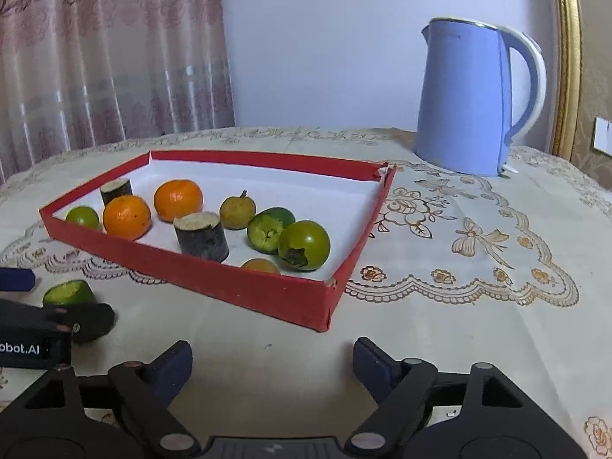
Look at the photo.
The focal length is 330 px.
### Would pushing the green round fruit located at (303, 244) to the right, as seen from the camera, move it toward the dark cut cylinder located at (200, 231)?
No.

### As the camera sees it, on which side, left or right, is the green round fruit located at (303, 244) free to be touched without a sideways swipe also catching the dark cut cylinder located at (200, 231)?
Right.

